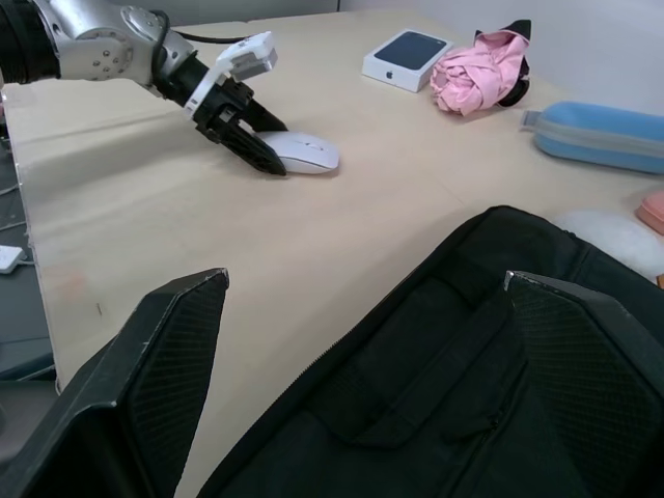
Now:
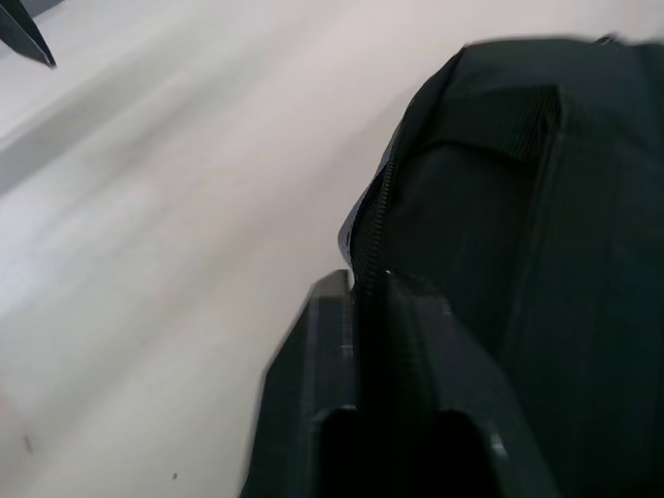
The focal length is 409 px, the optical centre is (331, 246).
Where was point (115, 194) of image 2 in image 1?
[190, 175]
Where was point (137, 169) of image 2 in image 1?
[208, 165]
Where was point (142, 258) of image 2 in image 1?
[203, 220]
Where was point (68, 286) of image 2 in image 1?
[148, 220]
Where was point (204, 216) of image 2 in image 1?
[250, 209]
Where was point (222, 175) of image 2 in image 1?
[267, 190]
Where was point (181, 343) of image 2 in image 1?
hidden
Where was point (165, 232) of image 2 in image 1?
[222, 210]
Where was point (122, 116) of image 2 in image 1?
hidden
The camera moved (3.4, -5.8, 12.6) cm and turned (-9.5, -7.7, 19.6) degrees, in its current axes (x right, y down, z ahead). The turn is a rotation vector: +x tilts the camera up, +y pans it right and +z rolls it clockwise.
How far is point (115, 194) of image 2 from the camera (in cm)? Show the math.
Same point in image 1: (190, 175)
Lens distortion: small
With the camera's turn undone = (190, 175) rotated by (9.5, 7.7, -19.6) degrees = (218, 151)
Parallax in x = 218 − 115 = 103 px
Pixels from centre = 218 − 331 = -113 px
Depth = (focal length × move right − pixels from centre × move ahead) ÷ parallax = (409 × 3.4 − (-113) × 12.6) ÷ 103 = (1390.6 − (-1423.8)) ÷ 103 = 2814.4 ÷ 103 = 27.3 cm
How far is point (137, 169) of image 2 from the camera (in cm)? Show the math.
Same point in image 1: (208, 165)
Lens distortion: small
With the camera's turn undone = (208, 165) rotated by (9.5, 7.7, -19.6) degrees = (230, 135)
Parallax in x = 230 − 137 = 93 px
Pixels from centre = 230 − 331 = -101 px
Depth = (focal length × move right − pixels from centre × move ahead) ÷ parallax = (409 × 3.4 − (-101) × 12.6) ÷ 93 = (1390.6 − (-1272.6)) ÷ 93 = 2663.2 ÷ 93 = 28.6 cm
